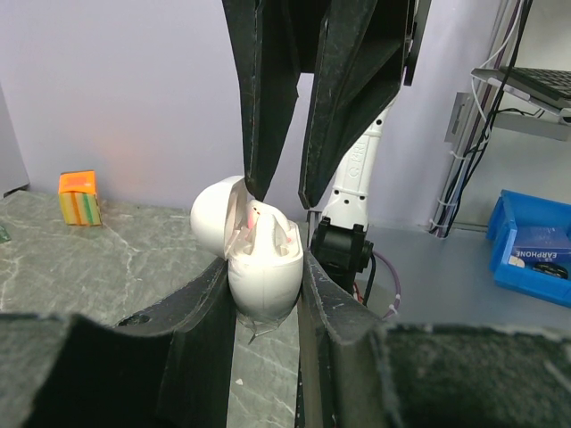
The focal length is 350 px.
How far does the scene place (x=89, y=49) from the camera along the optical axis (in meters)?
0.71

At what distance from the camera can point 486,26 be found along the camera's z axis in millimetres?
626

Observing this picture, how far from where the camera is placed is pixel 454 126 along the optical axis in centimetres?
70.6

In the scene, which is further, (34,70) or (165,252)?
(34,70)

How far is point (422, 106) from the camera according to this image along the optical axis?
2.304 ft

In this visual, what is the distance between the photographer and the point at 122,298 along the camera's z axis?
1.801 feet

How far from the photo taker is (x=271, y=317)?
10.9cm

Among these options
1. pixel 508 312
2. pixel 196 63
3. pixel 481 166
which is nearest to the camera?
pixel 508 312

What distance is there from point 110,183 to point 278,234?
85.7 centimetres

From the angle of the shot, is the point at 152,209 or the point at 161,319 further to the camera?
the point at 152,209

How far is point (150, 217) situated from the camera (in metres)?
0.77

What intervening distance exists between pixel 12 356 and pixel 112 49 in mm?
827

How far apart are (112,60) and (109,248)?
1.274 ft

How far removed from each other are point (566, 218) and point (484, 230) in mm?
153

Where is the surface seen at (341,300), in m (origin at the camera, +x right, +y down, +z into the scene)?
(0.015, 0.022, 0.091)

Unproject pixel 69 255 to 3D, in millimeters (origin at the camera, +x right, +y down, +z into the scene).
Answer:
(-392, 71, 631)

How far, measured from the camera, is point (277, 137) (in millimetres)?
152

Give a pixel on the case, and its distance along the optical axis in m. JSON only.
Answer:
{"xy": [263, 276], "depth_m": 0.101}
